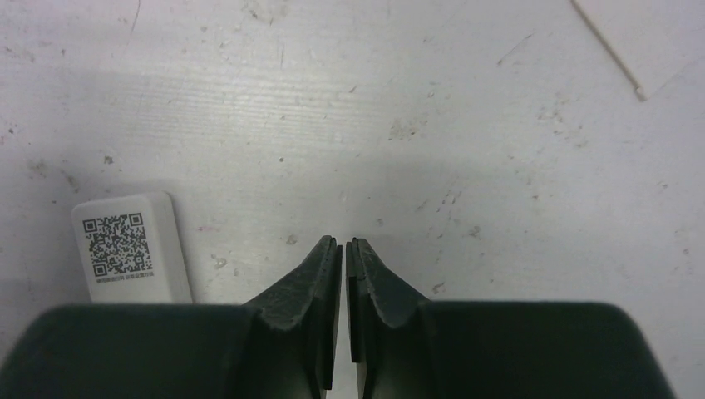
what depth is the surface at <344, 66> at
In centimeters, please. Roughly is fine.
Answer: approx. 17 centimeters
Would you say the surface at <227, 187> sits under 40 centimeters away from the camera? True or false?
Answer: true
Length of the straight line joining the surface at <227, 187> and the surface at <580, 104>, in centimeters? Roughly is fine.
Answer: approx. 18 centimeters
